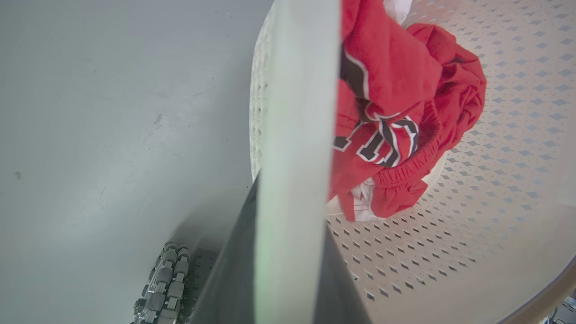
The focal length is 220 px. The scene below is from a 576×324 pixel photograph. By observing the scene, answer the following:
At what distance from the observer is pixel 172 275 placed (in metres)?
0.295

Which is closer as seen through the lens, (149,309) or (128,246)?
(149,309)

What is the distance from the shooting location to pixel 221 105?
0.380 m

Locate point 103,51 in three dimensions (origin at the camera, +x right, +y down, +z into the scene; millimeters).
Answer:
(-282, -160, 324)

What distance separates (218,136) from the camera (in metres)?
0.391

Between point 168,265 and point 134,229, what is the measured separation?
14.5cm

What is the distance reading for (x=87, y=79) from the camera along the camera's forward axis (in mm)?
327

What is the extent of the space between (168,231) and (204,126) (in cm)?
21.2

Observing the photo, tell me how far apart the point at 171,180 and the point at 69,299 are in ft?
1.036

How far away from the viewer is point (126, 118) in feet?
1.156

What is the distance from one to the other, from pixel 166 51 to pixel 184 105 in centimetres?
8.7

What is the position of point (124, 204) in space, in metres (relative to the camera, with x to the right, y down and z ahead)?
(-0.285, 0.085, 0.378)

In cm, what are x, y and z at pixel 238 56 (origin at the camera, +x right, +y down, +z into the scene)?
(-8.1, -16.6, 36.4)

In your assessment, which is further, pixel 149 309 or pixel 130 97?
pixel 130 97

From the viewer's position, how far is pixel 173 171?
38.9 centimetres

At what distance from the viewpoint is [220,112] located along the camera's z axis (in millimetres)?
383

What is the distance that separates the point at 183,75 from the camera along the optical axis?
359mm

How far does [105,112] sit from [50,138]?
9.5 cm

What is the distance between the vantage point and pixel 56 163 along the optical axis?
1.108ft

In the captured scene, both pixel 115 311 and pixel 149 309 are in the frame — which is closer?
pixel 149 309

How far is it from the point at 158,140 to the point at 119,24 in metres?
0.184
